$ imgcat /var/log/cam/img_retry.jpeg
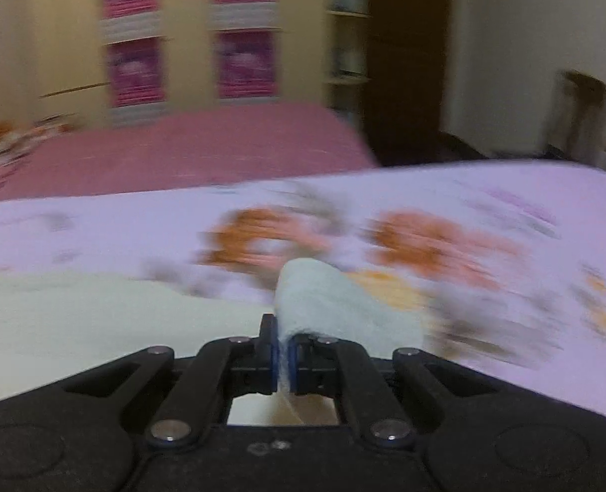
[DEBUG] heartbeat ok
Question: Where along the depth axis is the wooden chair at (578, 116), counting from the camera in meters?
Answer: 1.59 metres

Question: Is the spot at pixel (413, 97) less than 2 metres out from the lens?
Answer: no

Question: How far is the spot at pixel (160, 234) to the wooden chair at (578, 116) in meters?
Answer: 2.22 metres

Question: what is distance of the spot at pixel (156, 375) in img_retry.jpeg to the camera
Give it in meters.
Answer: 0.08 metres

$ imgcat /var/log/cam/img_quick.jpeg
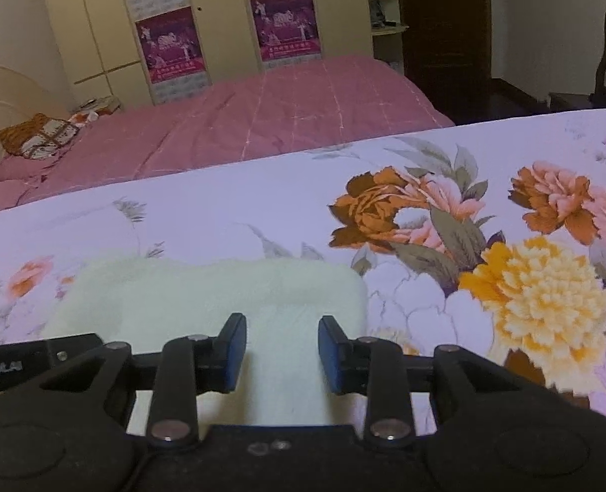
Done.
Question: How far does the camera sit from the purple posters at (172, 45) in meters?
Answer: 2.01 metres

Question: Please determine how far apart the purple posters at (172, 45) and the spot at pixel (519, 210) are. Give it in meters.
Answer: 2.36 metres

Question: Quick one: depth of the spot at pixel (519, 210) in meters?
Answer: 0.27 metres

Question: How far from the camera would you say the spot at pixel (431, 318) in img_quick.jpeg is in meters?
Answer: 0.22 metres

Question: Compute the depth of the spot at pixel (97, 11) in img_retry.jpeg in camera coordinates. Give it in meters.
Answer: 1.80 metres

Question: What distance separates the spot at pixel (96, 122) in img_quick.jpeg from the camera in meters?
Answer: 1.86 metres

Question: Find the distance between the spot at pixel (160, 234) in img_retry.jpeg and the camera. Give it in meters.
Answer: 0.40 metres

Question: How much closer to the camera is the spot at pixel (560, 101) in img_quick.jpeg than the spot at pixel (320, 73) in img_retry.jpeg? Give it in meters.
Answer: 0.79 metres

